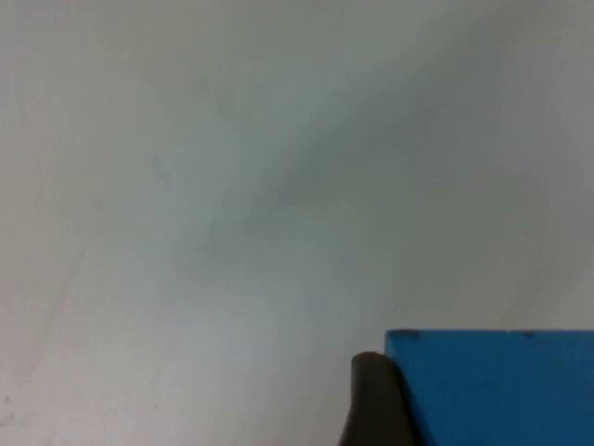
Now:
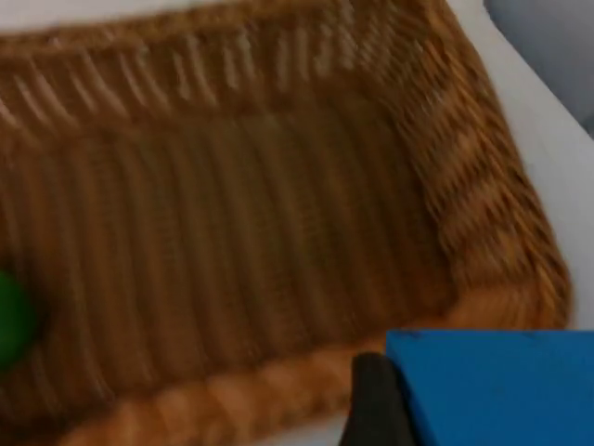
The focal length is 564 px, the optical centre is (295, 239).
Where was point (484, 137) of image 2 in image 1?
out of view
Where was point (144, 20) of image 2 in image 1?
out of view
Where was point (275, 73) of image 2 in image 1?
out of view
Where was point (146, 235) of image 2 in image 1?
out of view
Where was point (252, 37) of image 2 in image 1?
out of view
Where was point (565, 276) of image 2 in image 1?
out of view
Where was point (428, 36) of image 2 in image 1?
out of view
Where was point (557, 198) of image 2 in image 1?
out of view
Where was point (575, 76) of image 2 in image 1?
out of view
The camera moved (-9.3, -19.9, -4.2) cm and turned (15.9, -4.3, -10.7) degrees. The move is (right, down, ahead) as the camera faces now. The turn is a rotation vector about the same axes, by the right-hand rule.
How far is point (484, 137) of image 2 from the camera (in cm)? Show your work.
Same point in image 1: out of view, so can't triangulate
Estimated depth ~ 27.3 cm
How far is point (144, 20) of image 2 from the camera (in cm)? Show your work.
Same point in image 1: out of view, so can't triangulate
Estimated depth ~ 27.1 cm
